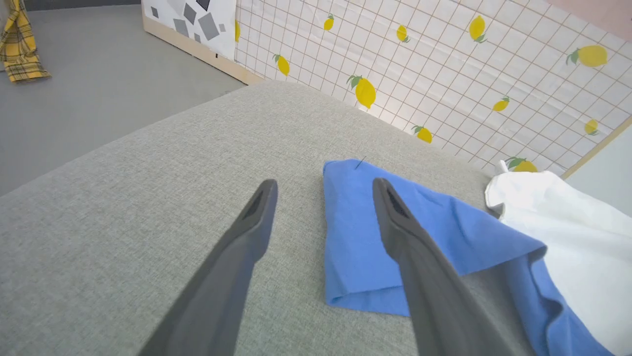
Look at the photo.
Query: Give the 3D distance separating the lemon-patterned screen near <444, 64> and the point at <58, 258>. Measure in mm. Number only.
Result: 846
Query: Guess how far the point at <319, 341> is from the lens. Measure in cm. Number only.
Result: 13.1
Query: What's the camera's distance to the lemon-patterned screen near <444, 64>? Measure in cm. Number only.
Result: 69.8
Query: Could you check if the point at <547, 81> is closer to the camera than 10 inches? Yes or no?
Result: No.
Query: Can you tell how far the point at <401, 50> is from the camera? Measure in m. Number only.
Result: 0.727
